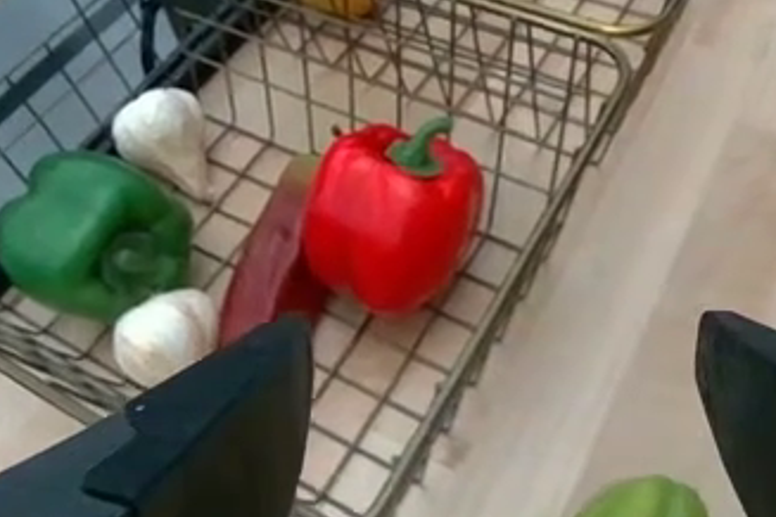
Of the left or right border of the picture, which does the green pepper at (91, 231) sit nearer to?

Left.

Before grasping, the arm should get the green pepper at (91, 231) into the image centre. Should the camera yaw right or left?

Left.

